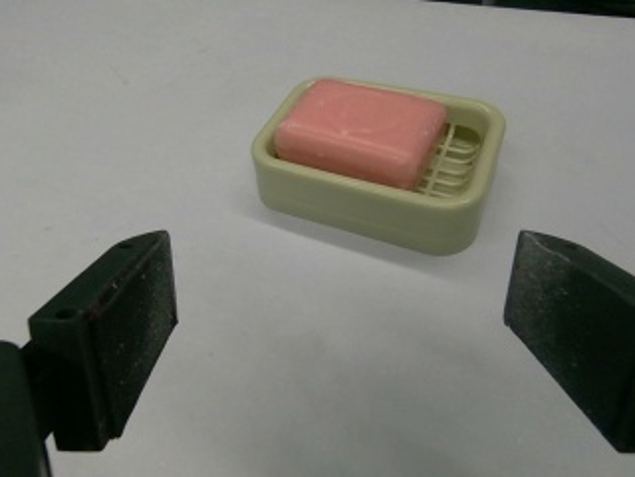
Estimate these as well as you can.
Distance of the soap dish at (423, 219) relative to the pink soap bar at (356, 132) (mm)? roughly 54 mm
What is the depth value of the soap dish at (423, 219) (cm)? I'd say 19.9 cm.
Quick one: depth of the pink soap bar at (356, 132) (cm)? Looks like 21.1 cm.
